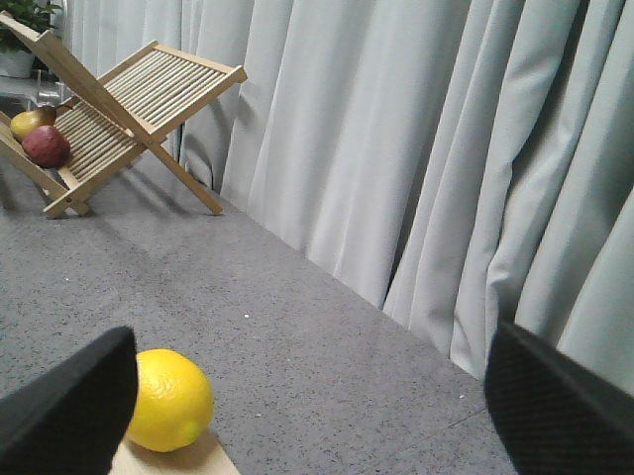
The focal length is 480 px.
How far is the point at (535, 343) to the point at (338, 100)?
a: 145 cm
b: 71 cm
b: 71 cm
How far is the point at (46, 119) to the point at (57, 214)?
a: 20 cm
b: 36 cm
b: 36 cm
How far is the point at (364, 190) to the point at (164, 126)?
a: 35 cm
b: 68 cm
a: 35 cm
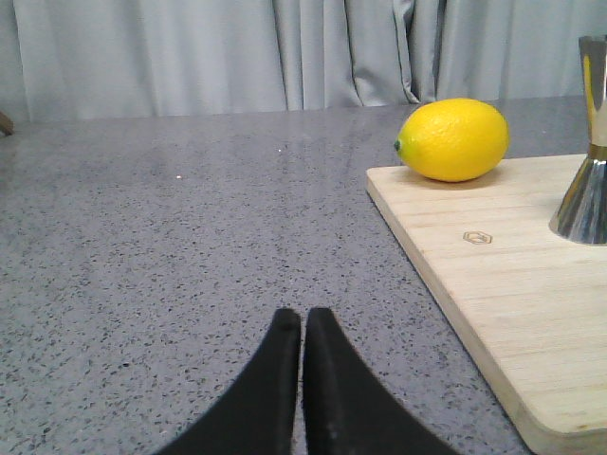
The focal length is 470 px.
How far is the point at (80, 264) to the point at (135, 221)?
a: 5 cm
b: 7 cm
c: 3 cm
b: 7 cm
How far is the point at (365, 280) to the point at (147, 101)?
a: 88 cm
b: 20 cm
c: 33 cm
d: 54 cm
d: 54 cm
How far is the point at (565, 68) to the point at (495, 288)?
a: 96 cm
b: 64 cm
b: 64 cm
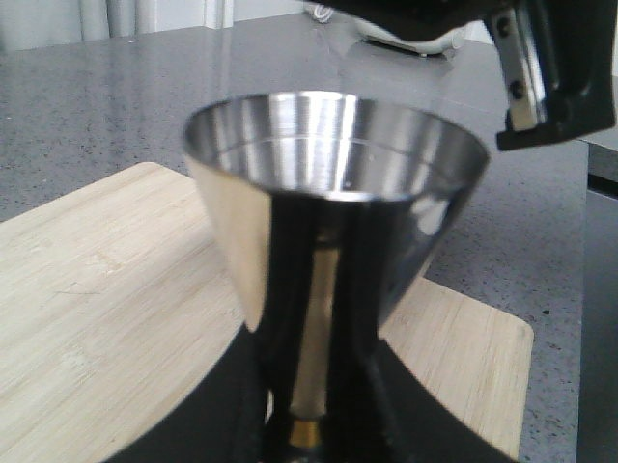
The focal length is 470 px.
How far is the point at (276, 256) to the point at (530, 133)?
a: 5 cm
b: 14 cm
c: 8 cm
d: 3 cm
c: 8 cm
How far is the point at (578, 88) to the point at (366, 47)?
a: 161 cm
b: 84 cm
c: 309 cm
b: 84 cm
How far is the point at (77, 162) to the point at (107, 192)?
a: 8 cm
b: 14 cm
c: 24 cm
a: 8 cm
